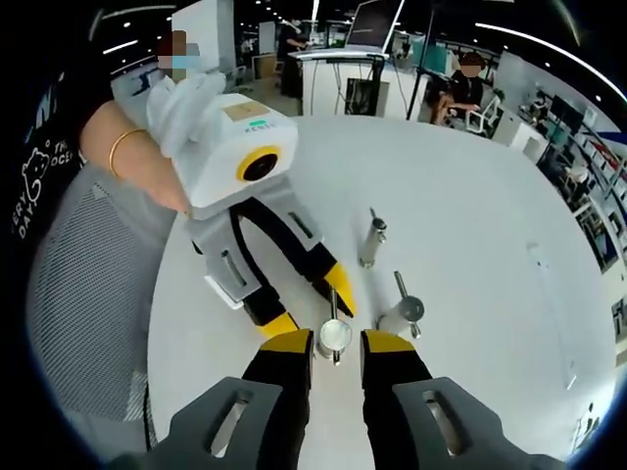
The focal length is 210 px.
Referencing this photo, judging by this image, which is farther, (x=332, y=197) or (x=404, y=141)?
(x=404, y=141)

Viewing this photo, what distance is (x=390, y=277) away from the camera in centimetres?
20.7

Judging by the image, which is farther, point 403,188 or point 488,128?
point 488,128

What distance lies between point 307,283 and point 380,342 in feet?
0.394

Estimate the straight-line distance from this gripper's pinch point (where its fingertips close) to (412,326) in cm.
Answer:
5.3

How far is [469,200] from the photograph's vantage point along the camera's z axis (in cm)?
29.3

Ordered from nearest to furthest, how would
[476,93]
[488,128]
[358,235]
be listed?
[358,235] < [476,93] < [488,128]

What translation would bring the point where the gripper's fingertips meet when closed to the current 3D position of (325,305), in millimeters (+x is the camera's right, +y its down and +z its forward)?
(-5, 2, 63)

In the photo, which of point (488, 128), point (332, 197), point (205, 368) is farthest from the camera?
point (488, 128)

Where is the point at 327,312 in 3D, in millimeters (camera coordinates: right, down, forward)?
(1, 69, 184)

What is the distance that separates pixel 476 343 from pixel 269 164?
0.253 metres

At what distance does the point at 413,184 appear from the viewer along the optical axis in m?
0.301

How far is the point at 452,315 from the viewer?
18.0cm

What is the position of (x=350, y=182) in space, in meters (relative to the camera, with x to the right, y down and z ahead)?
(0.034, -0.082, 0.294)

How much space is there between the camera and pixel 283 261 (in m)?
0.214

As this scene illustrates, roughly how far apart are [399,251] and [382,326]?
0.097m

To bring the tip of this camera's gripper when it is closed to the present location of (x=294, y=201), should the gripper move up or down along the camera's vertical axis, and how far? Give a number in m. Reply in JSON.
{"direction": "up", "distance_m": 0.091}

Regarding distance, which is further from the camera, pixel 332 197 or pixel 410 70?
pixel 410 70

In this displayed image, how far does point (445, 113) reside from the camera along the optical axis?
1.510m

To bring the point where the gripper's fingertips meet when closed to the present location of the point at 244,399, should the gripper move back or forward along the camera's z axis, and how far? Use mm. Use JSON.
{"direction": "back", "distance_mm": 76}

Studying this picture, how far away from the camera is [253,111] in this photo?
0.088 meters

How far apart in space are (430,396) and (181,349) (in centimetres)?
21.4

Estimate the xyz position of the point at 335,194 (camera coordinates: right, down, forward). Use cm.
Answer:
(1.2, -6.0, 27.7)

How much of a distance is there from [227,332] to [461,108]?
91.78 inches

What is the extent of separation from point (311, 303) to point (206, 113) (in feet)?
0.571

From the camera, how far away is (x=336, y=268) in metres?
0.162

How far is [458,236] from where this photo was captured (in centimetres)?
24.4
